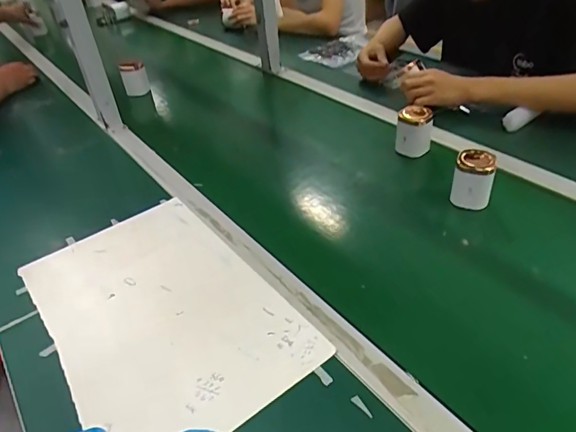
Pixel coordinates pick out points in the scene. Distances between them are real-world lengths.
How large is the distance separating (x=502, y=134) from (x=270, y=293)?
579 mm

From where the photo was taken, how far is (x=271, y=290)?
600mm

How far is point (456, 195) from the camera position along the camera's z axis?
67.9cm

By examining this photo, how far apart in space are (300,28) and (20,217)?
0.886 metres

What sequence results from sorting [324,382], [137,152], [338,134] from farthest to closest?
[338,134], [137,152], [324,382]

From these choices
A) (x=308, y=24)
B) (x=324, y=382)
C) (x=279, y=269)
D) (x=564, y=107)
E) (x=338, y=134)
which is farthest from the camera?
(x=308, y=24)

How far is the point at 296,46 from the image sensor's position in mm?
1308

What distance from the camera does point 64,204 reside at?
3.641 feet

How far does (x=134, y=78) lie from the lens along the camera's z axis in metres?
1.203

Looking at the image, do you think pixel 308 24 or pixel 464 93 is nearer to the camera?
pixel 464 93

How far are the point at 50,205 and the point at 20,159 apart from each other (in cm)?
12.8

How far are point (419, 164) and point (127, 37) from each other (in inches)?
57.66

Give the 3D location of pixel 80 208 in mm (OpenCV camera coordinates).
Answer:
(-507, -19, 1112)

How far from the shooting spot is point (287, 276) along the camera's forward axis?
0.620 m

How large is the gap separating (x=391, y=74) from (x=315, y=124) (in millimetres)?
243

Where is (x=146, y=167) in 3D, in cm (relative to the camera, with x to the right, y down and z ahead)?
(-32.3, -11.1, 103.9)

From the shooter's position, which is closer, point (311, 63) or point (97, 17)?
point (311, 63)

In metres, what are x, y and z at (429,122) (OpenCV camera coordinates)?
(0.242, -0.160, 0.778)

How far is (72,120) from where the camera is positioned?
1.035m

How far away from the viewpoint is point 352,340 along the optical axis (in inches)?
20.17

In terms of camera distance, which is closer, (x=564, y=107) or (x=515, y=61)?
(x=564, y=107)

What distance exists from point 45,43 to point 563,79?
1992 mm

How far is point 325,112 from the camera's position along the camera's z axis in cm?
111.0
